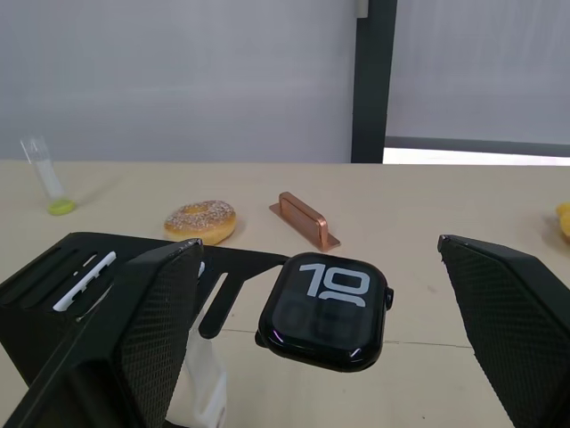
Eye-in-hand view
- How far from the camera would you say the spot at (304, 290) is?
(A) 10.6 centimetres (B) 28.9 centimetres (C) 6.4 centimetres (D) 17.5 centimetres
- (A)
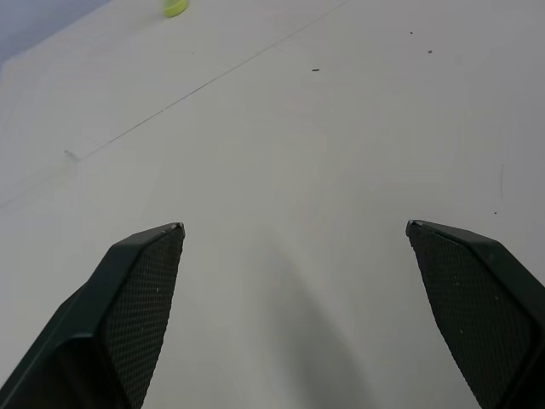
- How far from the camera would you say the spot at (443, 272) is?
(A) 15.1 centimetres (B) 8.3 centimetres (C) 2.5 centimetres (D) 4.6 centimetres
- (B)
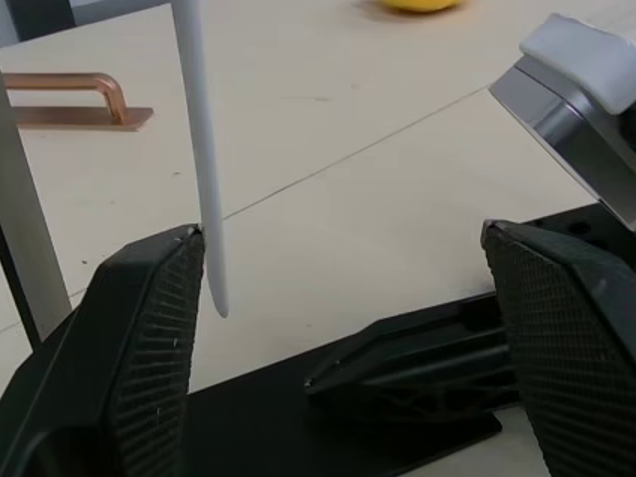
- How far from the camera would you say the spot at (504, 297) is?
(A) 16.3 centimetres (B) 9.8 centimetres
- (B)
